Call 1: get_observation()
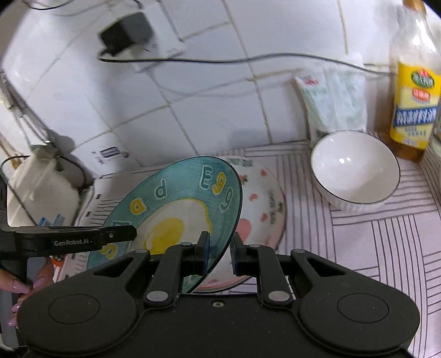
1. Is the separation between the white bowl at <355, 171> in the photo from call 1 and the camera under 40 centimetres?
yep
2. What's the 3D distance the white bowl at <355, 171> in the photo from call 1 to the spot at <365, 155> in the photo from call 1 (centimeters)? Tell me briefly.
approx 2.8 centimetres
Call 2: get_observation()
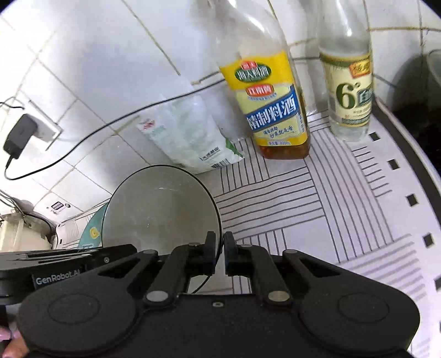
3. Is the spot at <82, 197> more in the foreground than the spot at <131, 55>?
nope
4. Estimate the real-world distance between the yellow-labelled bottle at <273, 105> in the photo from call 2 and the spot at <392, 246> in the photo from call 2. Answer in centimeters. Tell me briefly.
approx 20.3 centimetres
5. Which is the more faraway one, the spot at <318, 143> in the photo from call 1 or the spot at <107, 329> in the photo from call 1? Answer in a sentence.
The spot at <318, 143> in the photo from call 1, it's more distant.
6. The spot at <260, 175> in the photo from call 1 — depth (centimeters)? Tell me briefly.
About 26.4 centimetres.
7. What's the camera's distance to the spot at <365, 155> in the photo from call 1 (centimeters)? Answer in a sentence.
The spot at <365, 155> in the photo from call 1 sits about 23.6 centimetres away.
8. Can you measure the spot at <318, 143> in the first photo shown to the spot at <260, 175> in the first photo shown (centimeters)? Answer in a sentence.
I get 9.1 centimetres.
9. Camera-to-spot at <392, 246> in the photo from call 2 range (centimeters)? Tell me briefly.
Looks like 15.7 centimetres.
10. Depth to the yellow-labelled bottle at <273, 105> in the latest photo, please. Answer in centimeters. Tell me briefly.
Approximately 20.1 centimetres.
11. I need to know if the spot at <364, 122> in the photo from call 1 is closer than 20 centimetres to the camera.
nope
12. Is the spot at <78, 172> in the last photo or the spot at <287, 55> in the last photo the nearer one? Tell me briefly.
Going with the spot at <287, 55> in the last photo.
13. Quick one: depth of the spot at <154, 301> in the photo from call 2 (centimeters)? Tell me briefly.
Approximately 5.3 centimetres.
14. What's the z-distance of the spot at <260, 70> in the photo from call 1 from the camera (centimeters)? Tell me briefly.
25.5 centimetres.
